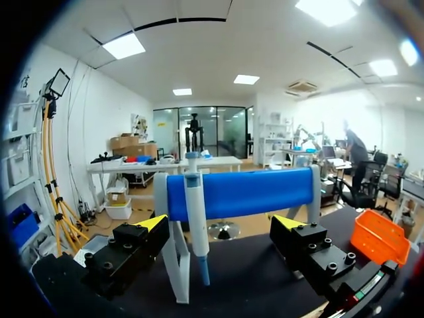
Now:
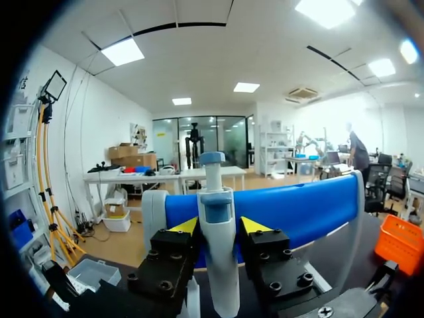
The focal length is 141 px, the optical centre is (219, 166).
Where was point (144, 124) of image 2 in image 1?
[144, 115]
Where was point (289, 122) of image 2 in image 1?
[289, 114]
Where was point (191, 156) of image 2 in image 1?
[190, 145]
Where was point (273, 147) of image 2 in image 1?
[271, 138]
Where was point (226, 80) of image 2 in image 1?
[226, 72]
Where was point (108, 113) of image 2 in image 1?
[109, 105]
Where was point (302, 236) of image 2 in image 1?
[251, 206]
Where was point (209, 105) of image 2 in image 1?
[209, 95]
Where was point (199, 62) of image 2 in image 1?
[200, 55]
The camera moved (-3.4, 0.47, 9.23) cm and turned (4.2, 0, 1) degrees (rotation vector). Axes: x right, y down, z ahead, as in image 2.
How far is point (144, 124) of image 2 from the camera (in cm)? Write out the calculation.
In image 1: (144, 115)
Lens distortion: too large to triangulate
Estimated depth ≈ 442.7 cm
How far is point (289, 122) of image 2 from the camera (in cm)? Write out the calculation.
In image 1: (289, 114)
Lens distortion: too large to triangulate
Estimated depth ≈ 449.3 cm
